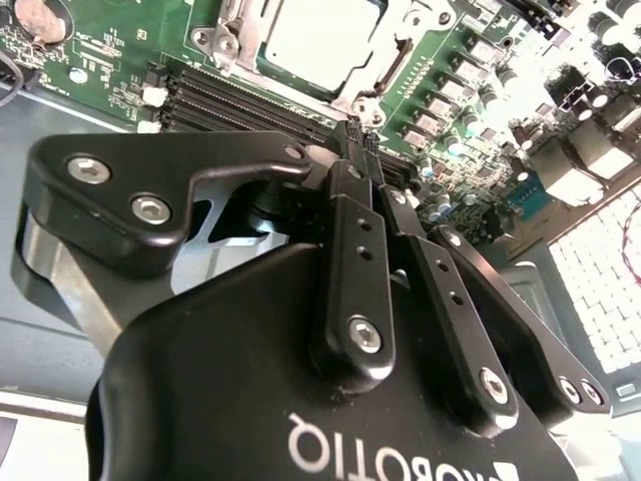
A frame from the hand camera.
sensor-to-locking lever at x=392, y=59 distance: 18.1 centimetres
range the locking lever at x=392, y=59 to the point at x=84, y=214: 15.5 centimetres
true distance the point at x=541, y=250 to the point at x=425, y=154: 8.7 centimetres
